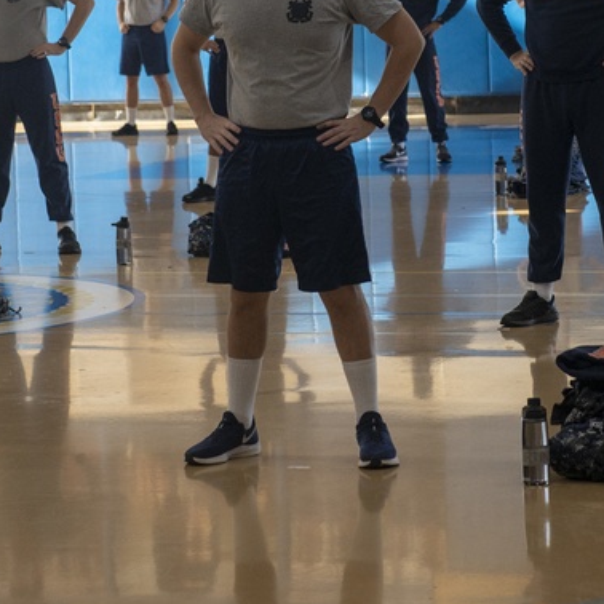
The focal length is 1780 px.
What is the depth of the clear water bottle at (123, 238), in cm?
1230.5
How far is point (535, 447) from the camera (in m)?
6.410
